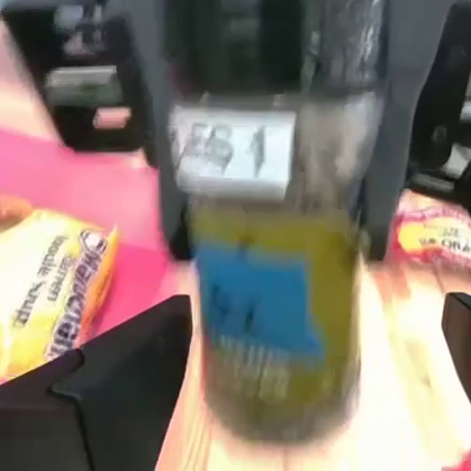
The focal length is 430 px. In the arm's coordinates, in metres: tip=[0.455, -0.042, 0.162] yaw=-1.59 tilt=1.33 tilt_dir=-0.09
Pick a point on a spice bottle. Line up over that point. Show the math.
Spice bottle: at (274, 283)
Where the gripper would land: (325, 313)
Error right in the picture ≈ -0.019 m
Error up in the picture ≈ -0.016 m (as if seen from straight overhead; perspective puts the point's pixel above the landing spot)
Picture right, in the arm's axes = (cos(yaw), sin(yaw)) = (cos(-1.59), sin(-1.59)) = (-0.019, -1.000)
Picture up, in the arm's axes = (-sin(yaw), cos(yaw)) = (1.000, -0.019)
Move = error right × picture right + error up × picture up = -0.019 × (-0.019, -1.000) + (-0.016) × (1.000, -0.019) = (-0.016, 0.019) m
Goal = tip + move = (0.455, -0.042) + (-0.016, 0.019) = (0.439, -0.023) m
Length of the move = √((-0.016)² + 0.019²) = 0.025 m
Already lined up (within 0.02 m)? 0.025 ≥ 0.02, so no
